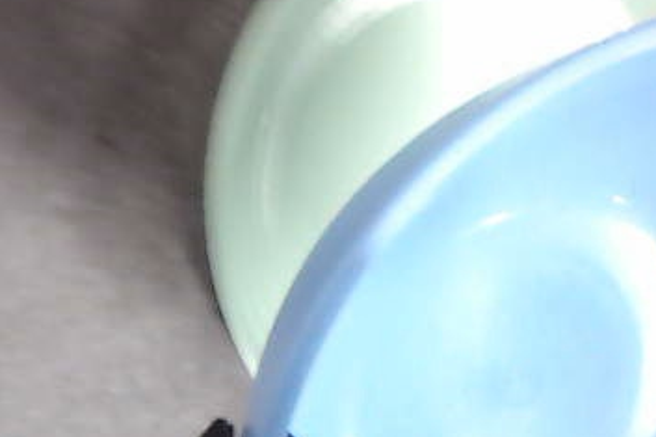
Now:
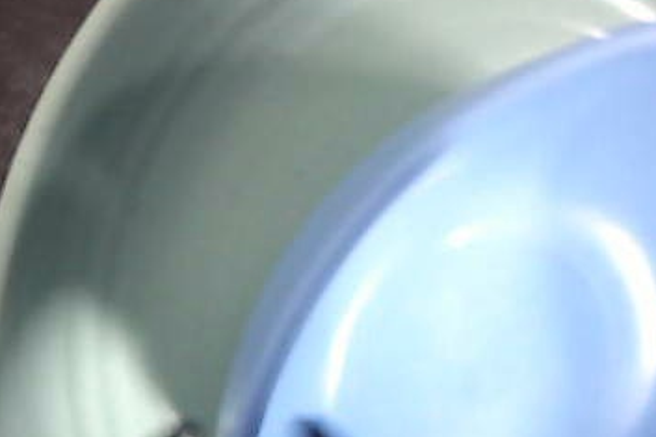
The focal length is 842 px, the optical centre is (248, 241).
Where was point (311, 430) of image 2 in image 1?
on the gripper
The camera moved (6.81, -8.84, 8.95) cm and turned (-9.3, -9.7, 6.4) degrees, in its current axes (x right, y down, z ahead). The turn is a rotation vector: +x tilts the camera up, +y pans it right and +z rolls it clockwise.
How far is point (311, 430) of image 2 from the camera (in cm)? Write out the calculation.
Match in image 1: it moves with the camera, so can't triangulate
Depth by eye ≈ 11.6 cm
